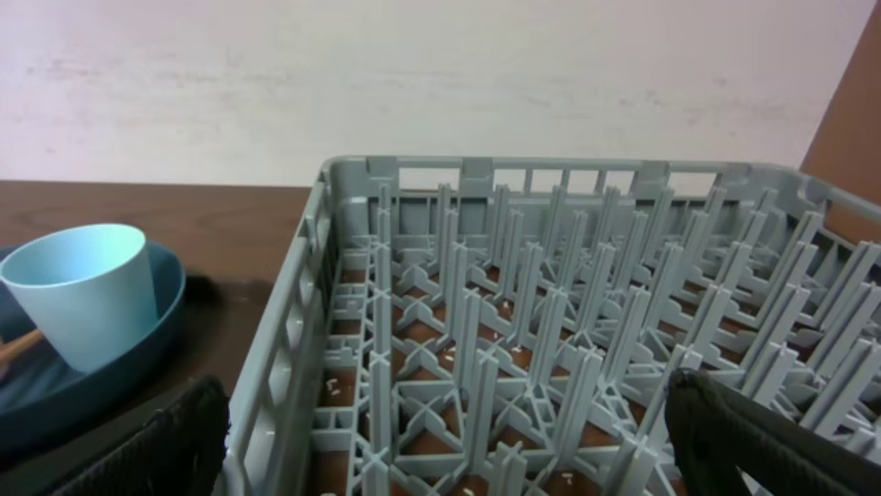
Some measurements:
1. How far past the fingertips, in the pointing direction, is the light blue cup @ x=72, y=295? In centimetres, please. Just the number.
15.2
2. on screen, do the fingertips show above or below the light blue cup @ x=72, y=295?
below
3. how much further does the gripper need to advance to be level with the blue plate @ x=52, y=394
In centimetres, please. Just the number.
10.9
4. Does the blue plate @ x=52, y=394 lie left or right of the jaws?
left
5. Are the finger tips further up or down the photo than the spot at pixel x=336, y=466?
up
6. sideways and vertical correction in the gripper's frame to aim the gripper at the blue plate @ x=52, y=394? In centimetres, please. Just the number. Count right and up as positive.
[-20.5, -9.9]
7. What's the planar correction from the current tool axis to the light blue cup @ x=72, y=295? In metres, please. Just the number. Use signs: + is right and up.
[-0.216, -0.064]
